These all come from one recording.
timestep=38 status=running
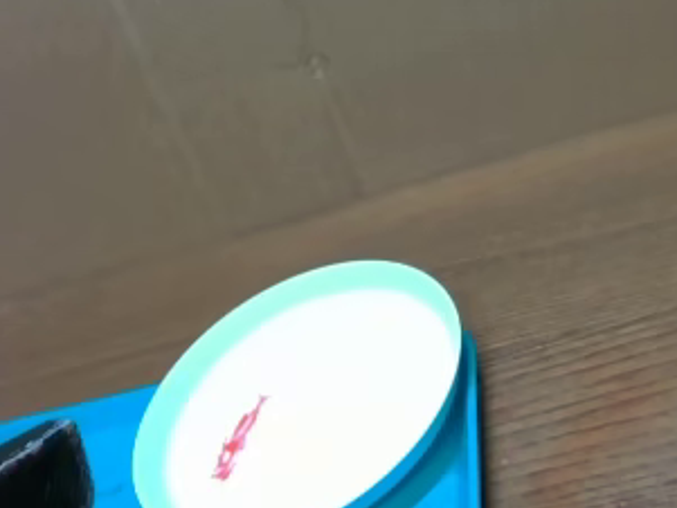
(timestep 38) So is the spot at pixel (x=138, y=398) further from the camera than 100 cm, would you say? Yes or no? No
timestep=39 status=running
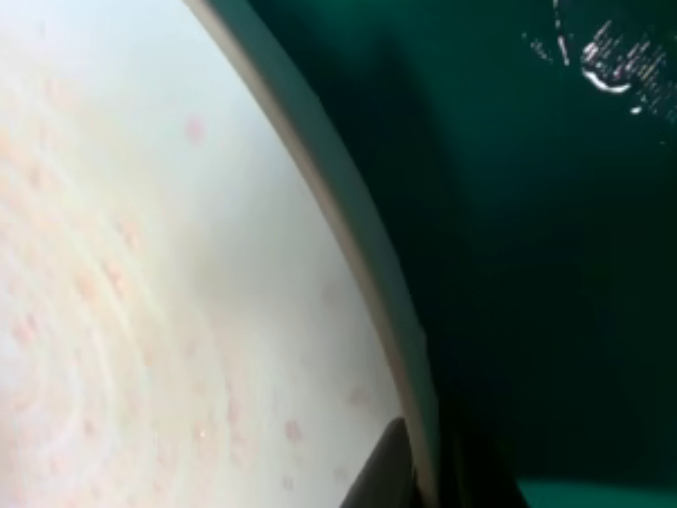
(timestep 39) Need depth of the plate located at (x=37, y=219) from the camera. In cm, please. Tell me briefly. 11.7 cm from the camera.
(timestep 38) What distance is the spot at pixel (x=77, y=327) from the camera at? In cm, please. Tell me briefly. About 67.0 cm from the camera.
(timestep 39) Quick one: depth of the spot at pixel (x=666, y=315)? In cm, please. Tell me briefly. Roughly 8.0 cm.
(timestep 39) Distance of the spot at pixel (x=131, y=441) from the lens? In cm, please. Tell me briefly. About 12.6 cm.
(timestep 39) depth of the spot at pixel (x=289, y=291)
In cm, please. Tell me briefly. Close to 9.9 cm.
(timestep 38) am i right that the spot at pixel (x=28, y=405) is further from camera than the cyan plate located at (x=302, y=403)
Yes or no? Yes
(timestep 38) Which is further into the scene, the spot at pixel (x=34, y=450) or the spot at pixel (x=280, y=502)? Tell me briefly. The spot at pixel (x=280, y=502).
